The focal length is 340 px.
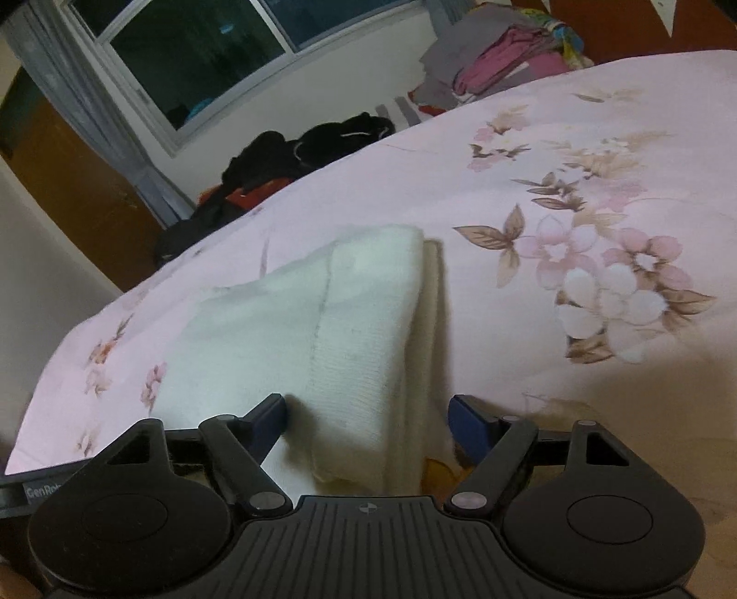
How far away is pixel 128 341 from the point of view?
376mm

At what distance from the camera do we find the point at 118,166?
1423 mm

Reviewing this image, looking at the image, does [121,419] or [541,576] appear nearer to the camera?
[541,576]

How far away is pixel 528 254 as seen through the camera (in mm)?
185

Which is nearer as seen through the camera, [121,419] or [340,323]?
[340,323]

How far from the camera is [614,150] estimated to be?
19.3 cm

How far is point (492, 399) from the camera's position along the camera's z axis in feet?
0.481

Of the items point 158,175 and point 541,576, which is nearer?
point 541,576

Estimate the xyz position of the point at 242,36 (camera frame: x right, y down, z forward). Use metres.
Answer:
(-0.651, -1.441, 1.234)

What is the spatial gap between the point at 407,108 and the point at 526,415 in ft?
4.738

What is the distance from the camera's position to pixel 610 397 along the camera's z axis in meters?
0.119

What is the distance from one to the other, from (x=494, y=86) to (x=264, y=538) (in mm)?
1203

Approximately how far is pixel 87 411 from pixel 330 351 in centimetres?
43.9

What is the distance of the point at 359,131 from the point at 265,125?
822 mm

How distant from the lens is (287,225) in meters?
0.334

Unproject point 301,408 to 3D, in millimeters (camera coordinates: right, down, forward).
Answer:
(-27, 36, 131)

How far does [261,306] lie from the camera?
203 mm

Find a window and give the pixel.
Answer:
(207, 51)
